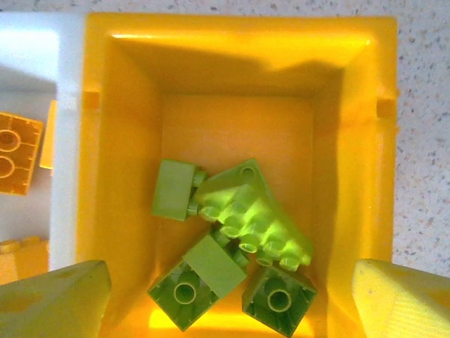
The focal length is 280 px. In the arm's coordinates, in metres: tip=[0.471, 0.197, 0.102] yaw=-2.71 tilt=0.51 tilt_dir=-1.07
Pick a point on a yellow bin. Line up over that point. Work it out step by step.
Yellow bin: at (211, 91)
Where the gripper would land: (233, 242)
Error right in the picture ≈ -0.013 m
Error up in the picture ≈ 0.087 m
Picture right, in the arm's axes = (cos(yaw), sin(yaw)) = (cos(-2.71), sin(-2.71)) = (-0.908, -0.418)
Picture up, in the arm's axes = (-sin(yaw), cos(yaw)) = (0.418, -0.908)
Move = error right × picture right + error up × picture up = -0.013 × (-0.908, -0.418) + 0.087 × (0.418, -0.908) = (0.048, -0.074) m
Goal = tip + move = (0.471, 0.197) + (0.048, -0.074) = (0.519, 0.123) m
Distance to move = √(0.048² + (-0.074)²) = 0.088 m
Lined up already (within 0.02 m)? 0.088 ≥ 0.02, so no
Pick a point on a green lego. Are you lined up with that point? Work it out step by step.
Green lego: at (278, 296)
Where the gripper would land: (233, 242)
Error right in the picture ≈ 0.025 m
Error up in the picture ≈ -0.034 m
Picture right, in the arm's axes = (cos(yaw), sin(yaw)) = (cos(-2.71), sin(-2.71)) = (-0.908, -0.418)
Picture up, in the arm's axes = (-sin(yaw), cos(yaw)) = (0.418, -0.908)
Move = error right × picture right + error up × picture up = 0.025 × (-0.908, -0.418) + (-0.034) × (0.418, -0.908) = (-0.037, 0.020) m
Goal = tip + move = (0.471, 0.197) + (-0.037, 0.020) = (0.434, 0.217) m
Distance to move = √((-0.037)² + 0.020²) = 0.042 m
Lined up (within 0.02 m)? 0.042 ≥ 0.02, so no
